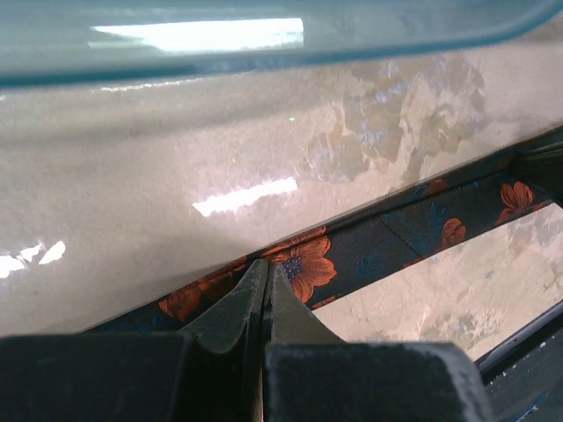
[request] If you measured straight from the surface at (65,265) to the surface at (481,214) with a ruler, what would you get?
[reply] They're about 0.216 metres apart.
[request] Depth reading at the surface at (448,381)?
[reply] Approximately 0.031 metres.
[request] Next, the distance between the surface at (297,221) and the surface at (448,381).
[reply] Estimated: 0.128 metres.
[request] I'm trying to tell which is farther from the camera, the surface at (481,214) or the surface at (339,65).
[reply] The surface at (481,214), I'd say.
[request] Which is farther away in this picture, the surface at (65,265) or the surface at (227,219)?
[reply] I'd go with the surface at (227,219).
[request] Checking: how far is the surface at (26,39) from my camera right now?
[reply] Close to 0.100 metres.
